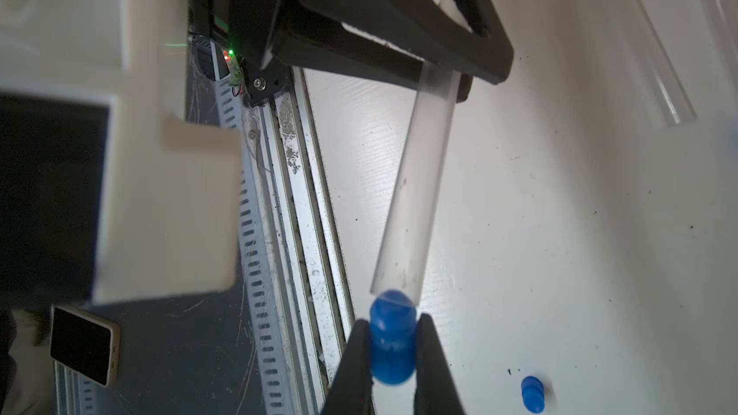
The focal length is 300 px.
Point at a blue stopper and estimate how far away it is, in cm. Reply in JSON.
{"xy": [393, 310], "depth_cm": 8.6}
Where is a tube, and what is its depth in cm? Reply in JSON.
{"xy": [625, 7], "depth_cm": 21.7}
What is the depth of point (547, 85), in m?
0.23
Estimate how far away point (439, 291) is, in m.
0.26
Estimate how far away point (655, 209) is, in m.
0.20
